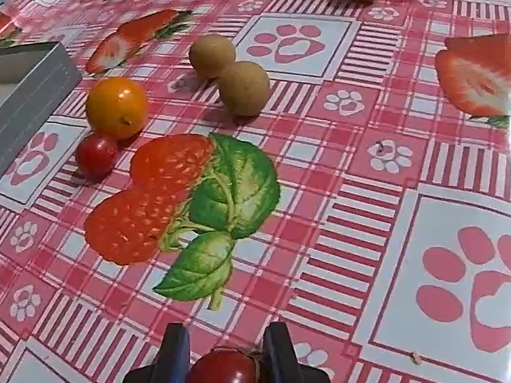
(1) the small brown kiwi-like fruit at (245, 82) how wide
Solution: 2.4 centimeters.
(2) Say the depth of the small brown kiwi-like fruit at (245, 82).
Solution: 18.0 centimeters.
